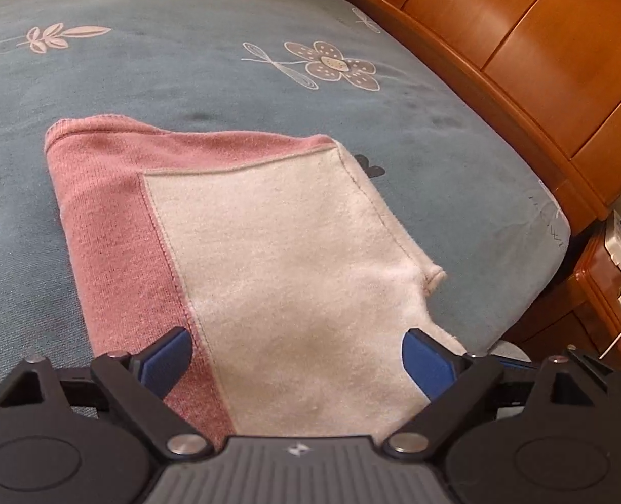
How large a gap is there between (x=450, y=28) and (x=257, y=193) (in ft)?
2.330

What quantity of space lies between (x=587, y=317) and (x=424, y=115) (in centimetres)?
42.5

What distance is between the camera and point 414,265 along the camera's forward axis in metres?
0.276

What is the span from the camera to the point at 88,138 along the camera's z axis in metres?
0.228

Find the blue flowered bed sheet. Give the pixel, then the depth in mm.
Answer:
(150, 69), 362 mm

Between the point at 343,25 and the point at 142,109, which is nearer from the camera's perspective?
the point at 142,109

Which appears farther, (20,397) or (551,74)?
(551,74)

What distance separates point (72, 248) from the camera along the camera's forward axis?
0.190 m

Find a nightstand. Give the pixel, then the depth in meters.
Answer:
(616, 288), 0.489 meters

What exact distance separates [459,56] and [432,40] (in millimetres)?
74

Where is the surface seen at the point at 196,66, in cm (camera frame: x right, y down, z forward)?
(-13.5, -22.2, 40.0)

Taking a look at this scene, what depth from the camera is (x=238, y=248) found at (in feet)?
0.744

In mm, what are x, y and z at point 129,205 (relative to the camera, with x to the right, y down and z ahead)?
(-108, -28, 209)

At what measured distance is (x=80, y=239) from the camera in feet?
0.621

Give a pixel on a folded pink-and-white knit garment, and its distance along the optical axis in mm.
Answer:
(281,246), 245 mm

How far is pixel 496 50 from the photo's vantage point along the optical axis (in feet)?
2.093

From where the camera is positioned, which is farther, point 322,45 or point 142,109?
point 322,45

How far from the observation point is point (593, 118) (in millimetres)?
533

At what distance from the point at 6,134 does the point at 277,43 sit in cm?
41.5

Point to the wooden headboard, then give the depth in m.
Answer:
(530, 18), 0.561 m

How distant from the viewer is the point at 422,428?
6.7cm
